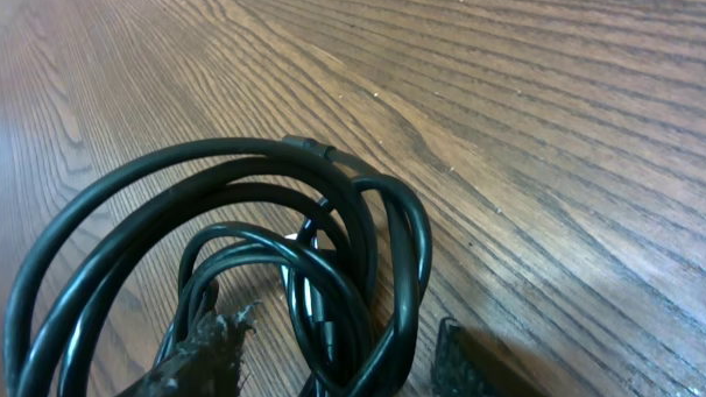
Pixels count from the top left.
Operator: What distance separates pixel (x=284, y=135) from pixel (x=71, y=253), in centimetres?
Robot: roughly 17.6cm
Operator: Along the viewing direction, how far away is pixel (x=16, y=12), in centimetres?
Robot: roughly 57.2cm
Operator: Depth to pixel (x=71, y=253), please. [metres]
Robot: roughly 0.246m
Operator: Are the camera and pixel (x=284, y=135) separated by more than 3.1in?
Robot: yes
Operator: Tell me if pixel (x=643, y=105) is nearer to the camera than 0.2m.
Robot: yes
